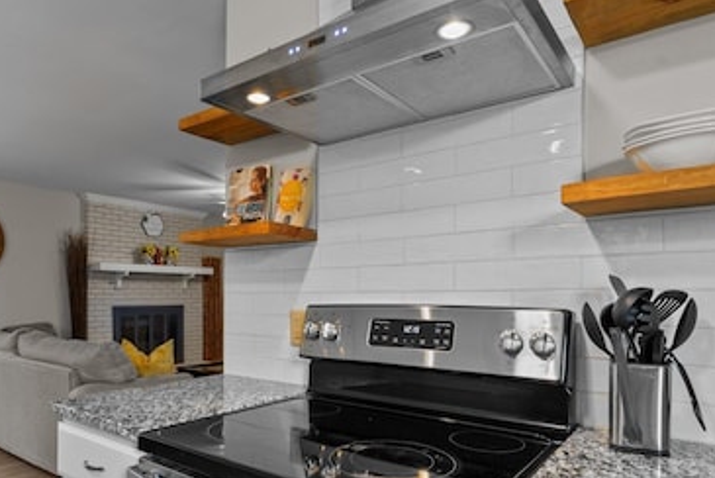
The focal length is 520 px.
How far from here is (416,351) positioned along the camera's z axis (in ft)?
4.37

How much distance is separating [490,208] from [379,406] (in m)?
0.60

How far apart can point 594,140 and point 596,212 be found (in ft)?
0.62

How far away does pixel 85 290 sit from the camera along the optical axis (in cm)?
551

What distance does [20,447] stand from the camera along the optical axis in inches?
125

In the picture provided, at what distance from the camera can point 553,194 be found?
1.33 m

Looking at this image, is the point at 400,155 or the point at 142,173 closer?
the point at 400,155

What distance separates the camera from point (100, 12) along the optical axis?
2.34m

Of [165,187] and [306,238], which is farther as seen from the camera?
[165,187]

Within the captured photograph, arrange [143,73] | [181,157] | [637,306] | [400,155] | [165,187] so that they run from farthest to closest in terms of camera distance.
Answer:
1. [165,187]
2. [181,157]
3. [143,73]
4. [400,155]
5. [637,306]

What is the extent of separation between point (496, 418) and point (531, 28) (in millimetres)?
821

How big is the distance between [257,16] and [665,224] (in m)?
1.53

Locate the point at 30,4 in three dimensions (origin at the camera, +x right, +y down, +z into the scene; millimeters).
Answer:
(-1379, -966, 2247)

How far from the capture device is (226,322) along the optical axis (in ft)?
6.42

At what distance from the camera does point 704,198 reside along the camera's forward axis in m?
1.08

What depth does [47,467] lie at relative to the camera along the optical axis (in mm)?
2949

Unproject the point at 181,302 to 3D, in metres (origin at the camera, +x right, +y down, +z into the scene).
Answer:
(-2.36, 0.87, 6.76)

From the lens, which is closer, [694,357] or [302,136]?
[694,357]

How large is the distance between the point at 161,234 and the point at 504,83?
612 centimetres

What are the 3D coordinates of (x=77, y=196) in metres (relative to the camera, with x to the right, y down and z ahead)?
(-3.24, -0.46, 5.91)

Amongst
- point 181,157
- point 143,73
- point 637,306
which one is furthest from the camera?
point 181,157

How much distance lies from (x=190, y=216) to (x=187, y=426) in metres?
6.37

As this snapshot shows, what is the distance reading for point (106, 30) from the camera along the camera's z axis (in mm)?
2492
